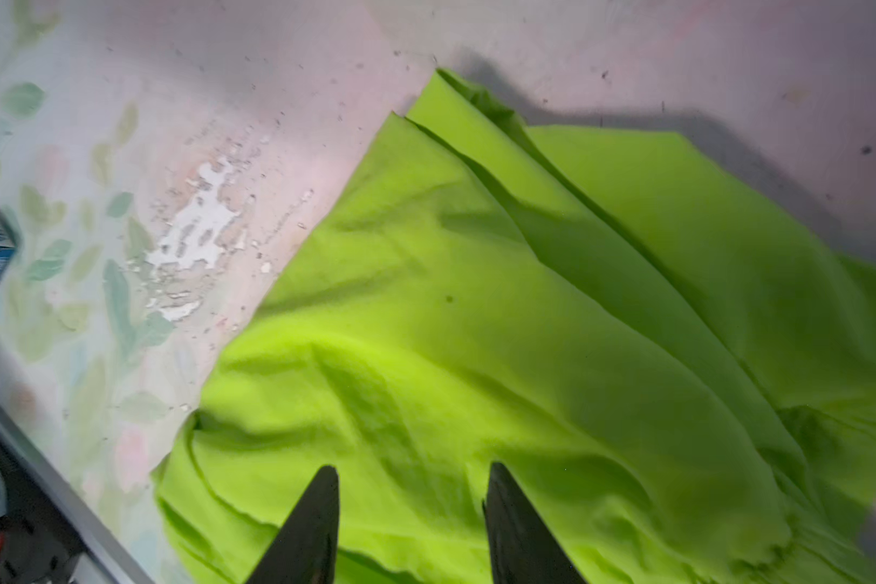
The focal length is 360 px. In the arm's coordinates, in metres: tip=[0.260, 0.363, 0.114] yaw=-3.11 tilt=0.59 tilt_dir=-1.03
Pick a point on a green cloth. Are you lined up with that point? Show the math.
Green cloth: pixel (716, 349)
Spot straight below the gripper: (424, 445)
Error right in the image ≈ 0.086 m
Error up in the image ≈ 0.029 m
Image right, in the arm's axes = (cos(yaw), sin(yaw)) = (cos(-3.11), sin(-3.11)) = (-1.000, -0.032)
Image up, in the arm's axes = (-sin(yaw), cos(yaw)) = (0.032, -1.000)
Move = error right · image right + error up · image up = 0.086 · (-1.000, -0.032) + 0.029 · (0.032, -1.000) = (-0.085, -0.032) m
New position = tip + move = (0.260, 0.363) + (-0.085, -0.032) = (0.175, 0.331) m
Length of the move = √((-0.085)² + (-0.032)²) = 0.091 m
Lined up (within 0.02 m)? 0.091 ≥ 0.02, so no
